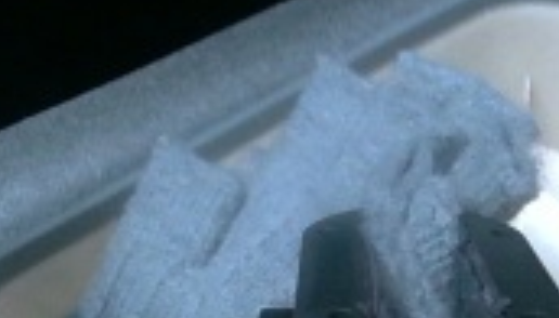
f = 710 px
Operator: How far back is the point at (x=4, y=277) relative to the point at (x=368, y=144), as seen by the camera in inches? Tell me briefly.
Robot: Roughly 4.1 inches farther from the camera.
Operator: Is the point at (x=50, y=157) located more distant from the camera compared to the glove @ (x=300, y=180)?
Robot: yes
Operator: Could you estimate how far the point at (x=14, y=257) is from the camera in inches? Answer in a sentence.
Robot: The camera is 9.4 inches from the point at (x=14, y=257).
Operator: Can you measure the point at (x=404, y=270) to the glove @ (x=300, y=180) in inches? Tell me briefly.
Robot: Roughly 1.5 inches.
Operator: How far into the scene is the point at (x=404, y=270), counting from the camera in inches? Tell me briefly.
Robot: Somewhere near 4.1 inches.
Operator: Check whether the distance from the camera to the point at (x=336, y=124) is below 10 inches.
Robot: yes
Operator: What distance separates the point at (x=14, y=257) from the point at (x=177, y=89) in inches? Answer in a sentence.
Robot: My estimate is 45.3 inches.
